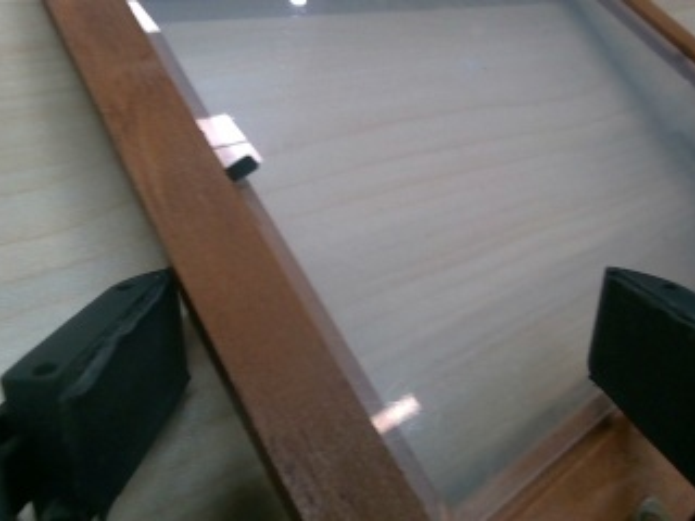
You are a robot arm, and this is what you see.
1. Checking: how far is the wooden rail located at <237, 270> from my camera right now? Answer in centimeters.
8.0
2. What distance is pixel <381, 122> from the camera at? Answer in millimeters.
165
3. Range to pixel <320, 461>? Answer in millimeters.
69
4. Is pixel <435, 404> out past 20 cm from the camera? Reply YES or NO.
NO
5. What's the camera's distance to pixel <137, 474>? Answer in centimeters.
9.7
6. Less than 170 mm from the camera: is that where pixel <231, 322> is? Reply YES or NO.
YES
